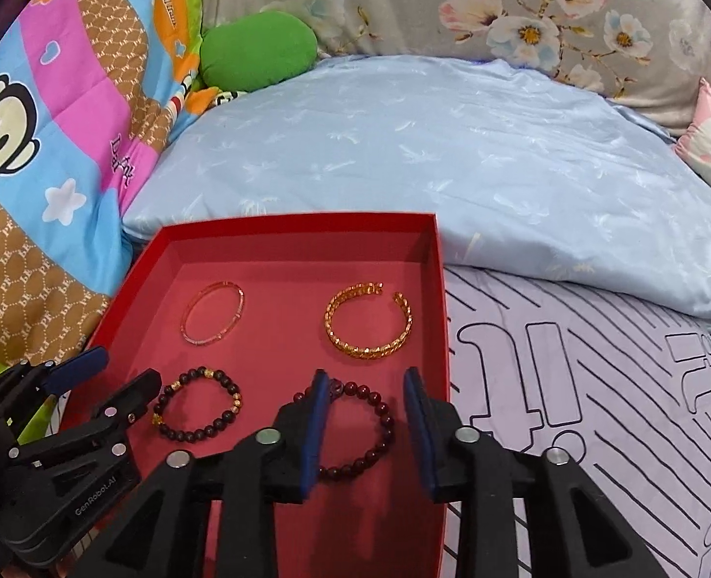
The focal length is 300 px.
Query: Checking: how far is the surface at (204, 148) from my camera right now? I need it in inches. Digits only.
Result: 14.5
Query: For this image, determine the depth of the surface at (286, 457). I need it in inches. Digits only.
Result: 2.7
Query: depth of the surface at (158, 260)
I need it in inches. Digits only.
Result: 9.2
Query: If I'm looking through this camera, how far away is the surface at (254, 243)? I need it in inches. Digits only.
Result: 9.5
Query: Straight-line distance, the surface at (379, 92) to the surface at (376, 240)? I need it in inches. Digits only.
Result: 16.2
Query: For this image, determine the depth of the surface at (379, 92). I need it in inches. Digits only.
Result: 18.6
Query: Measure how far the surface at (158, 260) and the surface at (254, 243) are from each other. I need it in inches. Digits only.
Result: 3.8
